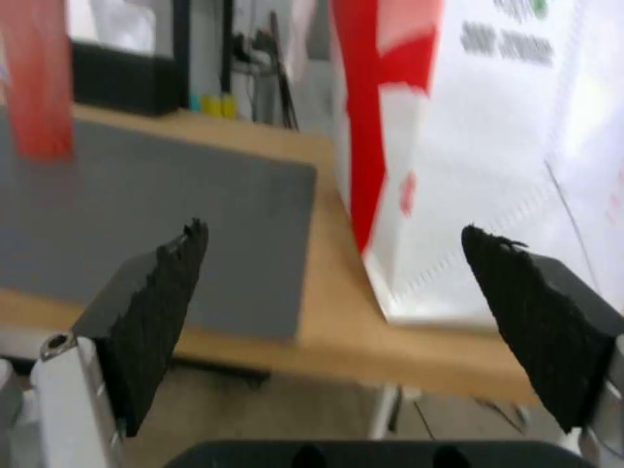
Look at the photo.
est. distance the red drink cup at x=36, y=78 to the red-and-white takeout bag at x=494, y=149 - 0.468 meters
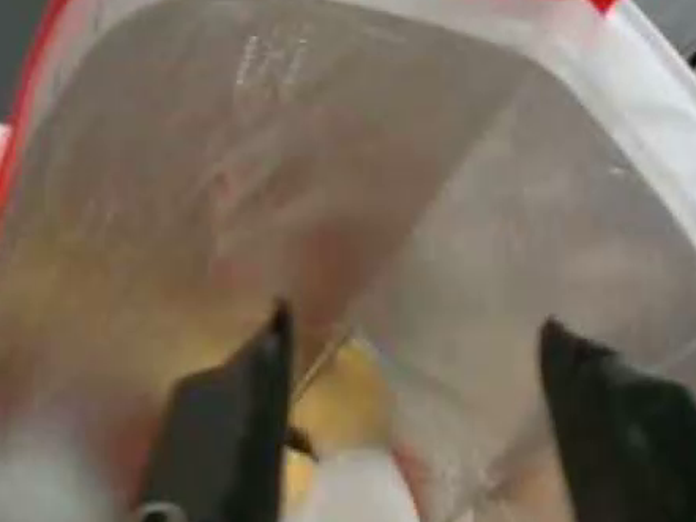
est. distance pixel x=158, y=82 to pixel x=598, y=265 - 0.154 meters
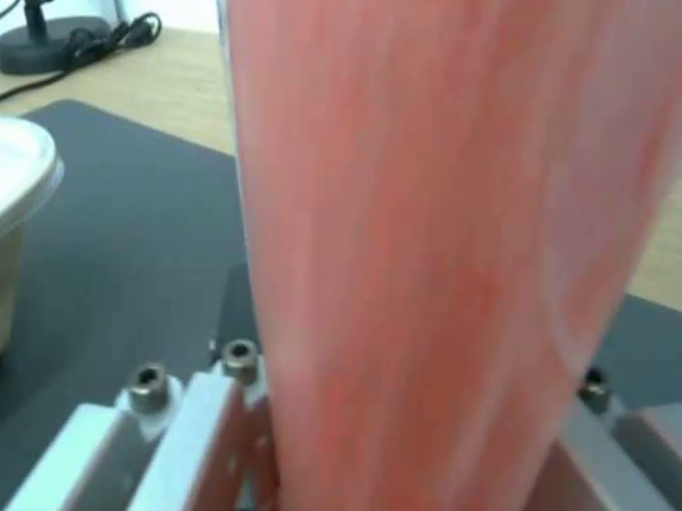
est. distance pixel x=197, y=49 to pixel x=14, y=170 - 0.422 meters
